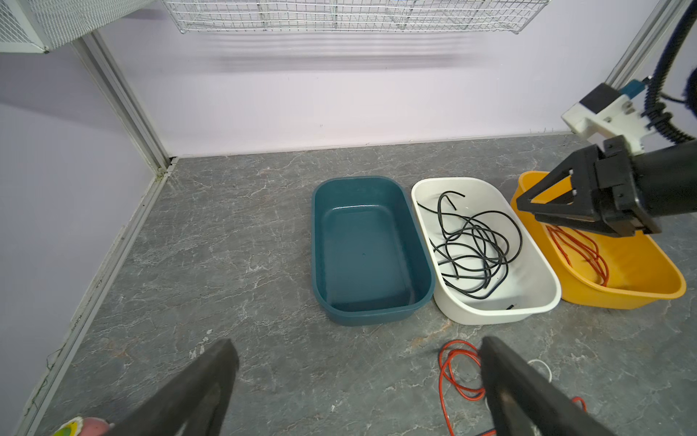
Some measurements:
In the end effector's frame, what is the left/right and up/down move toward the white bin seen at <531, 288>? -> right: 268 millimeters; down: 167 millimeters
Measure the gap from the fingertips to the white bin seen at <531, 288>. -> 382 millimeters
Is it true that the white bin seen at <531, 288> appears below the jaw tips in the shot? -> no
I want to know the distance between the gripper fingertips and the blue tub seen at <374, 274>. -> 306 millimeters
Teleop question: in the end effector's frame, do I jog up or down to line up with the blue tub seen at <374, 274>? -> down
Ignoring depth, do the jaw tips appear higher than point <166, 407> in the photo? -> yes
